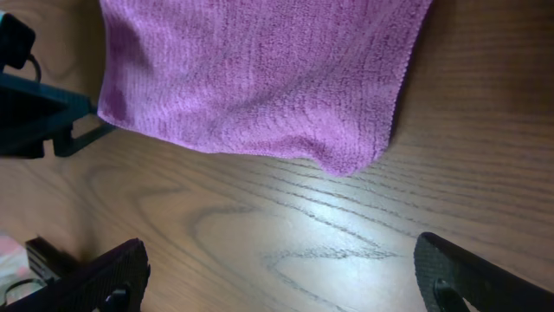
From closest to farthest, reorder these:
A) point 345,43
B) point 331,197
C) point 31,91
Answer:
point 345,43 → point 331,197 → point 31,91

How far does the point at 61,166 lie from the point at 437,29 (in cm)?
51.3

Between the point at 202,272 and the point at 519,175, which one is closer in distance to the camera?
the point at 519,175

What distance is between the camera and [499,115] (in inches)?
5.47

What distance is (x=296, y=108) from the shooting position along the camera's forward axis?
0.191 meters

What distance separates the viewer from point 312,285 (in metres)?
0.217

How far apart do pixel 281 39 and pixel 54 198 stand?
0.492 m

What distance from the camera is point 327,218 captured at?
20.1cm

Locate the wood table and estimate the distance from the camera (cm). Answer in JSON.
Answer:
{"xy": [485, 130], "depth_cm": 14.3}

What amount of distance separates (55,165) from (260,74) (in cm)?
41.5

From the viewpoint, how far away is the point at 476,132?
145 mm

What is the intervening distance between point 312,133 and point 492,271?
0.134 meters

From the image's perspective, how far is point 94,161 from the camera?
0.371 metres

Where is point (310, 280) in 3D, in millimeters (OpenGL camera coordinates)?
(28, -98, -218)

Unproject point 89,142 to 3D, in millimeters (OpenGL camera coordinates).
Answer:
(-203, 13, -305)

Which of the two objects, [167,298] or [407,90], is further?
[167,298]

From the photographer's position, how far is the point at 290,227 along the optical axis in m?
0.219

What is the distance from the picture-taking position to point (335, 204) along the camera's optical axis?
19.5 centimetres
